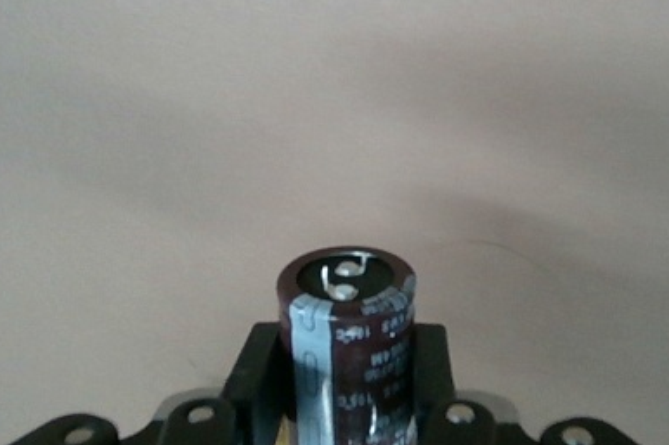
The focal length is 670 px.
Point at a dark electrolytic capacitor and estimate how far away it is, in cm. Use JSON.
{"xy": [349, 367], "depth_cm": 13.6}
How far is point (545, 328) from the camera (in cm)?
27.5
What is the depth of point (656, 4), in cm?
25.0
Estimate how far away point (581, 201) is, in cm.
26.5
